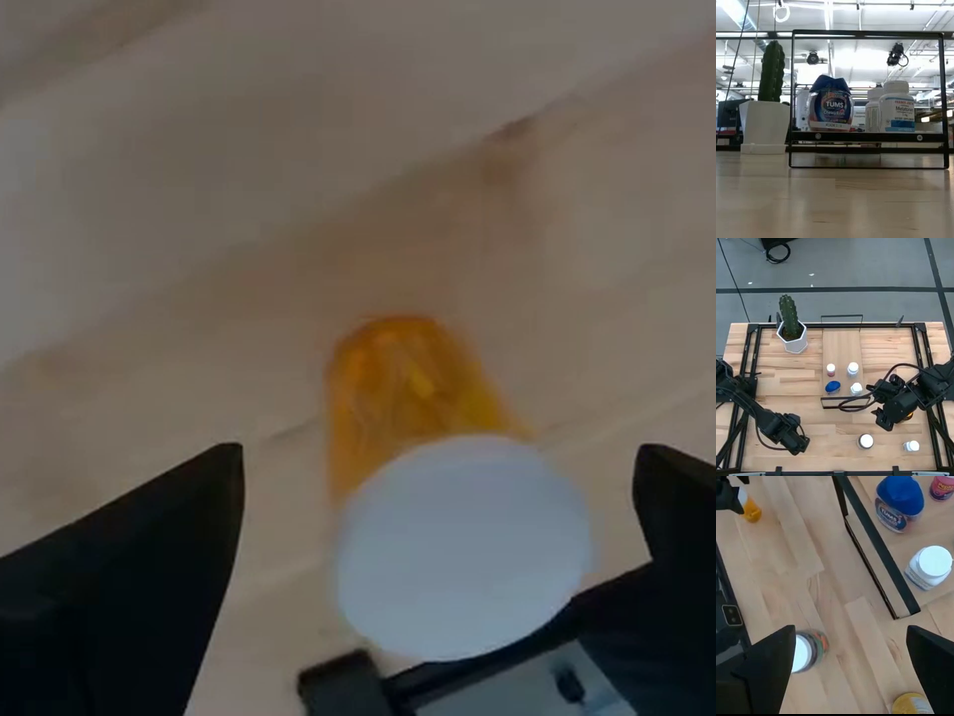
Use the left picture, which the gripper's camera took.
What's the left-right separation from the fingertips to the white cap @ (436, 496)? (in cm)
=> 0.3 centimeters to the left.
